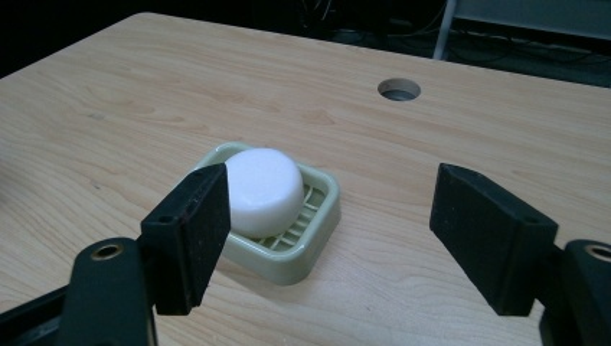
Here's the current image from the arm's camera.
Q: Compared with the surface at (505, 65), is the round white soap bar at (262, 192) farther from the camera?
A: No.
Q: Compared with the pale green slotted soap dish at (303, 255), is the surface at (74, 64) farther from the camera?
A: Yes.
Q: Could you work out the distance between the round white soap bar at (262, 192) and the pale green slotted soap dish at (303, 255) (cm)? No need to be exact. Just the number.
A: 5
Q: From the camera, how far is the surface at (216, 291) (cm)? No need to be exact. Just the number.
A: 22
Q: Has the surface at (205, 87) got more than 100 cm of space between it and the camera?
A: No.
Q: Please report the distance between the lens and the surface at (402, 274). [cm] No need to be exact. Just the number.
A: 22
